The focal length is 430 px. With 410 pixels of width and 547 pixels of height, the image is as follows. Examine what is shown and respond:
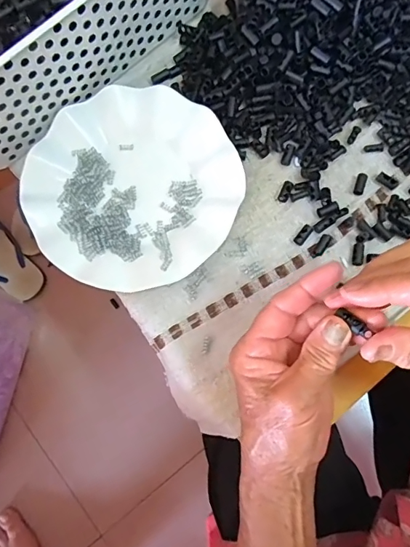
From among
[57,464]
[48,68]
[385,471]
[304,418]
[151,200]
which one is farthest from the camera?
[57,464]

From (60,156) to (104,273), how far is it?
0.120 meters

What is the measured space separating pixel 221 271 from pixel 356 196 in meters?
0.138

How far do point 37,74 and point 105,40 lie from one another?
66 millimetres

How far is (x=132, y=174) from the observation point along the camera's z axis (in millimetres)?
395

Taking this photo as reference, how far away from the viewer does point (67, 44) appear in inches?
13.17

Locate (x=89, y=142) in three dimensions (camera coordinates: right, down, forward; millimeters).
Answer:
(-108, -122, 401)

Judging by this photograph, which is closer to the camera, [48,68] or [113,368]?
[48,68]

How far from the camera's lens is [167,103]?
39.0 centimetres

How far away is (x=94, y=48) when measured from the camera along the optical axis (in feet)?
1.170

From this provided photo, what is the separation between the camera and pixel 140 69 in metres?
0.412

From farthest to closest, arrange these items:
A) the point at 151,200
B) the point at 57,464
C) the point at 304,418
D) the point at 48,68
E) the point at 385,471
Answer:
the point at 57,464, the point at 385,471, the point at 151,200, the point at 48,68, the point at 304,418

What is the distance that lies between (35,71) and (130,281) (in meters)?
0.178

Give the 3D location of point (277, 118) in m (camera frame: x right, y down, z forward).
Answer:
(0.066, -0.142, 0.396)

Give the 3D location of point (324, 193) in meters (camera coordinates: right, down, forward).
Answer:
(0.107, -0.071, 0.385)

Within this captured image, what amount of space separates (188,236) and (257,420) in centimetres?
16.6

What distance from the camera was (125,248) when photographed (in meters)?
0.374

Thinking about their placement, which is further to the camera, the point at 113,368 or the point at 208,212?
the point at 113,368

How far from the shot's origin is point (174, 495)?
84.3 centimetres

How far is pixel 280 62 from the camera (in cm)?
38.1

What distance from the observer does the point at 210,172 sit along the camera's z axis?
38.6cm

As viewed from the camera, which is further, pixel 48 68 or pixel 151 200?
pixel 151 200

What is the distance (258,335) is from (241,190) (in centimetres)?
14.1
